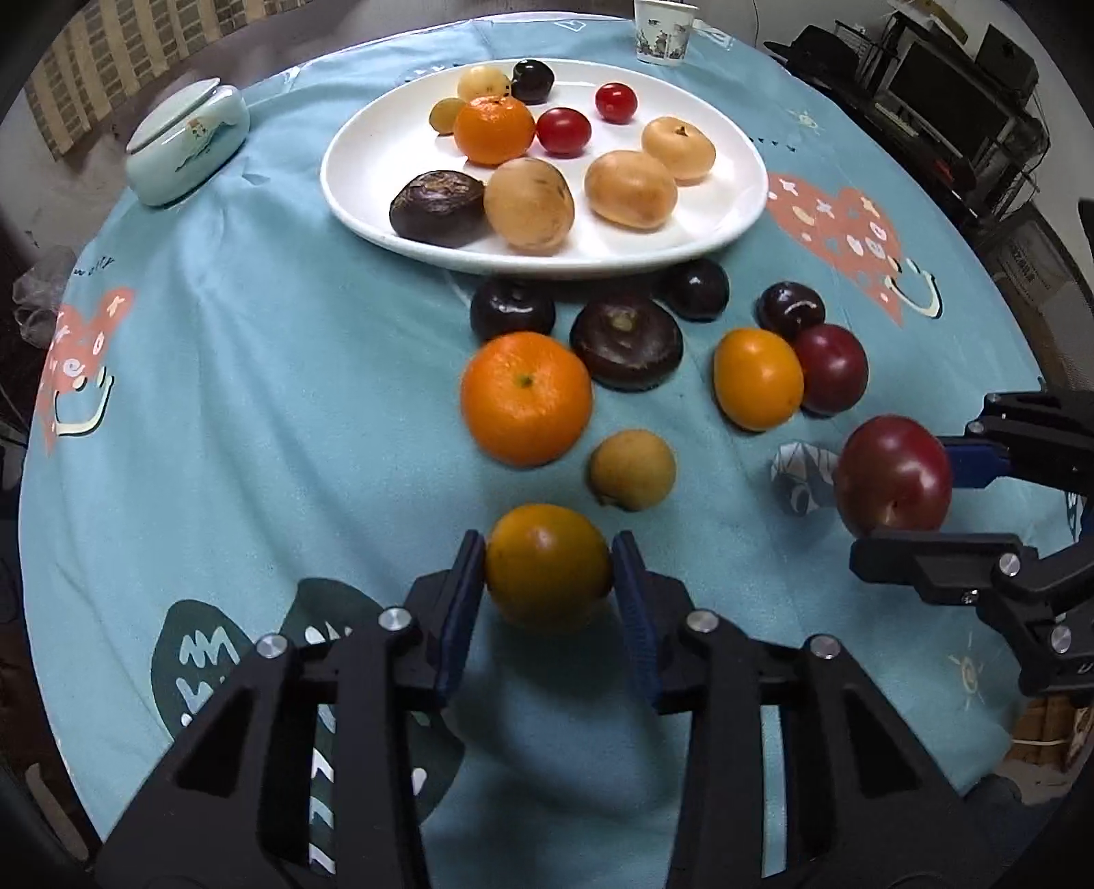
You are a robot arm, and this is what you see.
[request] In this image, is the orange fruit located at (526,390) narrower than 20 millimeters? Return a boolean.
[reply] false
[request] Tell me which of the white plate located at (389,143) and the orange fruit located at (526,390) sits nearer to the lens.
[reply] the orange fruit
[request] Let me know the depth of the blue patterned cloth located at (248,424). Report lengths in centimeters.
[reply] 14.8 centimeters
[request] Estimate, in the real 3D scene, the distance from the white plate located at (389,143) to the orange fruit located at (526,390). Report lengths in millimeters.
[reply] 216 millimeters
